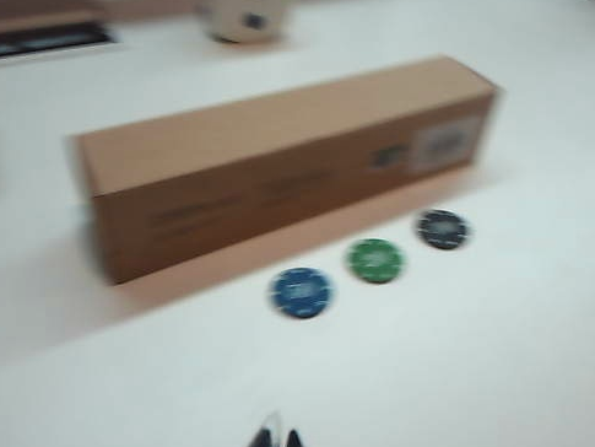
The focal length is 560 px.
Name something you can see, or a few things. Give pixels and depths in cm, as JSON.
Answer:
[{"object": "green chip", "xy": [376, 258], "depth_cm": 36.6}, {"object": "brown box", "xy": [285, 160], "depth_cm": 34.7}, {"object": "blue chip", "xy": [302, 290], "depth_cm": 34.2}]

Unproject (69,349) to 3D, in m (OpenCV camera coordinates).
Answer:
(-0.123, 0.068, 0.309)

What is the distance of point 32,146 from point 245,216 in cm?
19.2

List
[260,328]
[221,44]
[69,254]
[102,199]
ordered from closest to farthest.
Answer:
[102,199] → [260,328] → [69,254] → [221,44]

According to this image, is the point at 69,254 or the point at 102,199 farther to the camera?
the point at 69,254

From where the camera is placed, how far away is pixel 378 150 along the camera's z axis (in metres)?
0.382

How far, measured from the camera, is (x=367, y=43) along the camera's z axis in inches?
23.46

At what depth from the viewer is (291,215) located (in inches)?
14.94

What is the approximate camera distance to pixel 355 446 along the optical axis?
27.3cm

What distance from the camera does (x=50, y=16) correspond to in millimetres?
602

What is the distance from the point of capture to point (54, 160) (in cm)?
42.7

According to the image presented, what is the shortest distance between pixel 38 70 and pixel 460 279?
41.5cm

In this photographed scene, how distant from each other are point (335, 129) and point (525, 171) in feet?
0.600

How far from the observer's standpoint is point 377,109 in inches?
14.82

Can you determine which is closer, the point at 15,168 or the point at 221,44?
the point at 15,168

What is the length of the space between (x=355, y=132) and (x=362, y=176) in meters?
0.040

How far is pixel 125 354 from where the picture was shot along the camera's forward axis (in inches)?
12.11

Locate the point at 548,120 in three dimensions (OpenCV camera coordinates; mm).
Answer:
(230, -94, 501)
